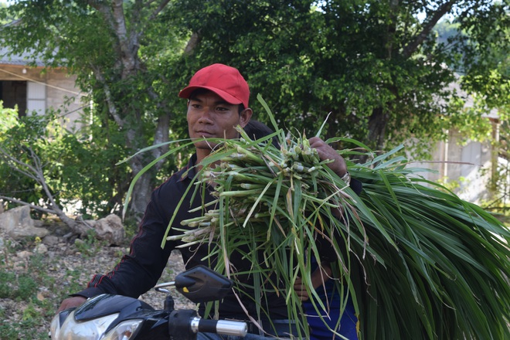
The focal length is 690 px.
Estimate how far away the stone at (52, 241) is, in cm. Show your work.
Endpoints: (43, 238), (59, 242)
True size ≈ 19.9 cm
Size in the image = √((59 - 43)² + (242 - 238)²) = 16 px
Depth = focal length · true size / size in the image = 690 · 19.9 / 16 = 858.2 cm
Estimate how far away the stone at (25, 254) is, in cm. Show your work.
Endpoints: (16, 256), (32, 252)
True size ≈ 17.1 cm
Size in the image = √((32 - 16)² + (256 - 252)²) = 16 px
Depth = focal length · true size / size in the image = 690 · 17.1 / 16 = 737.4 cm
